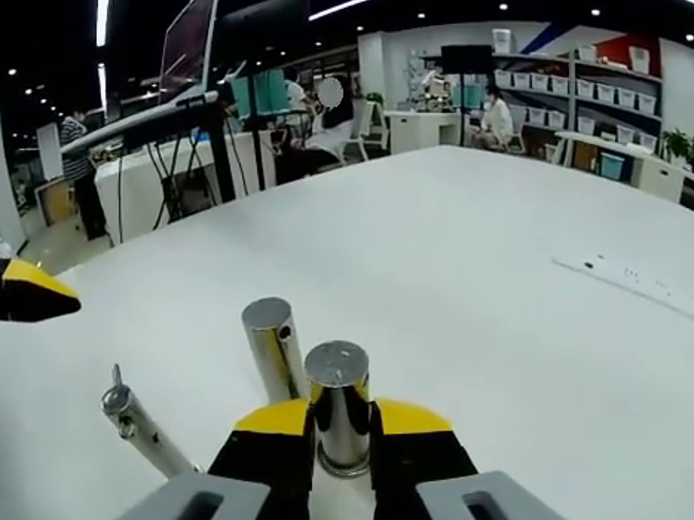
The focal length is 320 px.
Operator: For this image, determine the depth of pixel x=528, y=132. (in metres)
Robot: 3.986
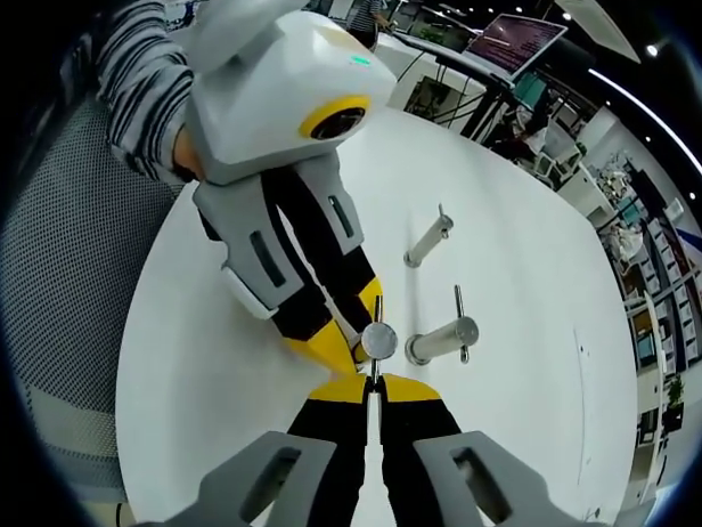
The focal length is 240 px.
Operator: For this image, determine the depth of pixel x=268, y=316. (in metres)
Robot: 0.101
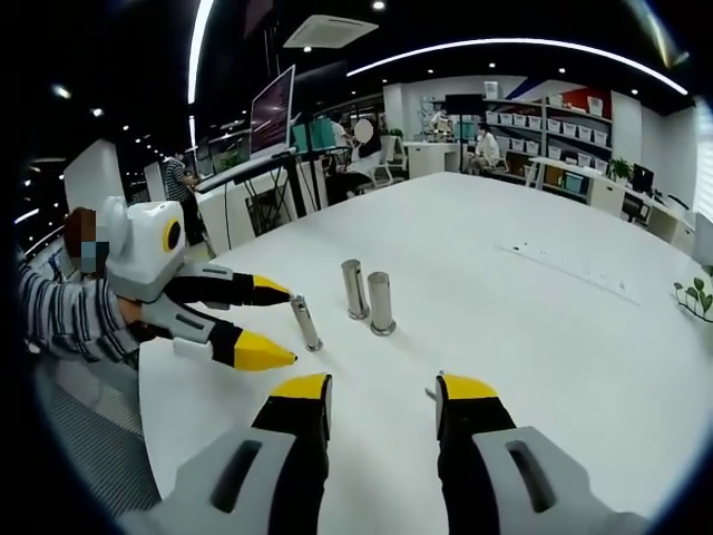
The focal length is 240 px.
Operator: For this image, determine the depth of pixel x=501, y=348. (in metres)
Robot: 0.199
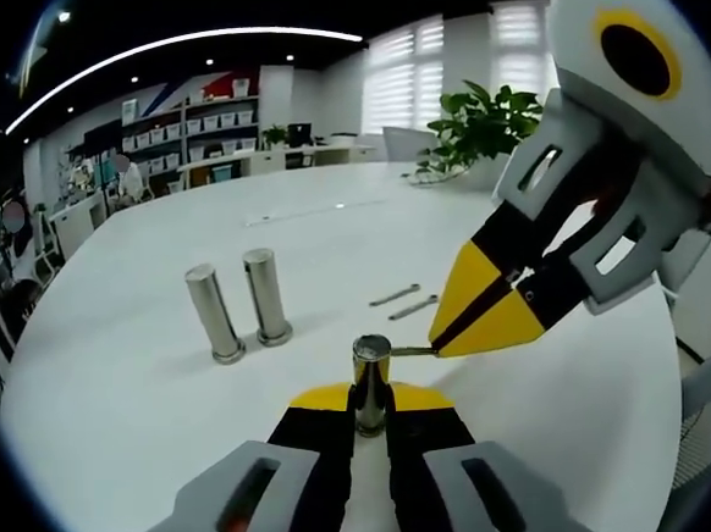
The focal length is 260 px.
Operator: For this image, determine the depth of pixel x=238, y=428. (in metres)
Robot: 0.110
